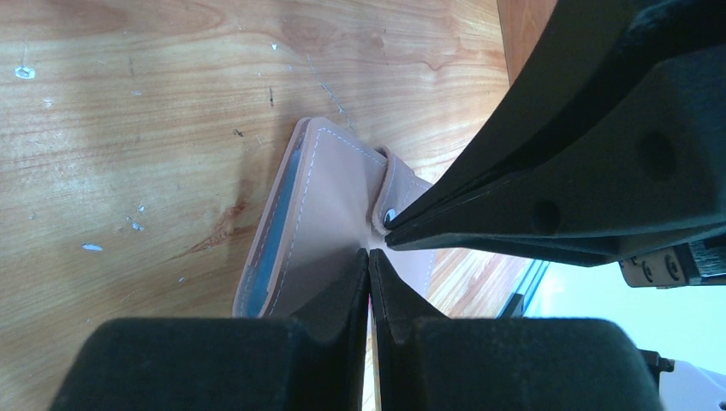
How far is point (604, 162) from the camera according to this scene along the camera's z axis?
0.209ft

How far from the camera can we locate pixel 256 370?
3.1cm

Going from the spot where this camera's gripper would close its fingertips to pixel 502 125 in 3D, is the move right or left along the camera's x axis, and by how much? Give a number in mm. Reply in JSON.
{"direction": "right", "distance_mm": 35}

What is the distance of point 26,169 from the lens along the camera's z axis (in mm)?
78

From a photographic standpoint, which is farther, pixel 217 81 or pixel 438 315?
pixel 217 81

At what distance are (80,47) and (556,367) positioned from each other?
10.9cm

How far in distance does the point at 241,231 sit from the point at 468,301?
242 mm

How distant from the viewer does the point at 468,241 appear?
136 millimetres

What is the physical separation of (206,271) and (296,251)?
0.03 m

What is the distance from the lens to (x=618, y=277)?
587 millimetres

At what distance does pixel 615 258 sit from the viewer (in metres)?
0.12

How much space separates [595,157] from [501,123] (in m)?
0.03

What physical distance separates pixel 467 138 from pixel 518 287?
0.865ft

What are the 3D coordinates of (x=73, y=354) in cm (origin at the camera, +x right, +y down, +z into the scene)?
(-7.2, 3.5, 8.9)

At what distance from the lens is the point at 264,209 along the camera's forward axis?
13.0 centimetres

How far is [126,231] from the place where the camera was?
9.5 cm

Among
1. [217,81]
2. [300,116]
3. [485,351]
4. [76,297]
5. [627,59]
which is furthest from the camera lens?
[300,116]

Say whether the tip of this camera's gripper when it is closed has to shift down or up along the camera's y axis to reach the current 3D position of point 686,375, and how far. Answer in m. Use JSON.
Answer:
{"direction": "down", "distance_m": 0.108}

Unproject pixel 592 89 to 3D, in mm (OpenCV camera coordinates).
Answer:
(41, -22, 68)

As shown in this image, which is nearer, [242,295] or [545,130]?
[545,130]

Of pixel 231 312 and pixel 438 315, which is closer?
pixel 438 315

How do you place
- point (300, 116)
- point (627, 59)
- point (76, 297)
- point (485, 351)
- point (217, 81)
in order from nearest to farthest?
1. point (485, 351)
2. point (627, 59)
3. point (76, 297)
4. point (217, 81)
5. point (300, 116)

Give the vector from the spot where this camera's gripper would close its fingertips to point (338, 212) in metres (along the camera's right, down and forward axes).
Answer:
(-0.010, -0.017, -0.017)

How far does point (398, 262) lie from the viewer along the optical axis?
169 millimetres

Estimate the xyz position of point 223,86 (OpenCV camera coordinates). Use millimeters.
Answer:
(-45, -38, 113)

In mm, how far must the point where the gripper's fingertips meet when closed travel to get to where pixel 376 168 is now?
35

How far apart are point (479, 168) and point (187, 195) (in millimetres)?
84
